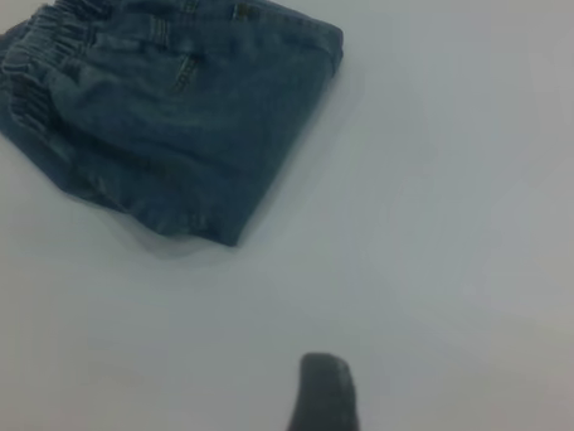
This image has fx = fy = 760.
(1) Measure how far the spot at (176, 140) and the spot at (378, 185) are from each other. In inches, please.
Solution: 6.1
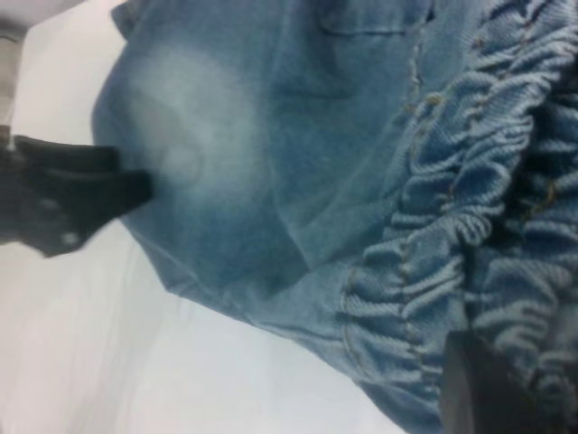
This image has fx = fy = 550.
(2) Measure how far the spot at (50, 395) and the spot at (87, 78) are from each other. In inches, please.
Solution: 14.5
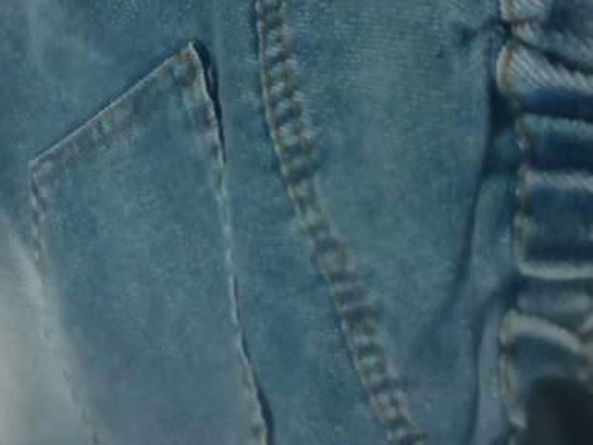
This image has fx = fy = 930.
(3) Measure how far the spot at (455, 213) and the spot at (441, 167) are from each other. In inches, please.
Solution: 0.4
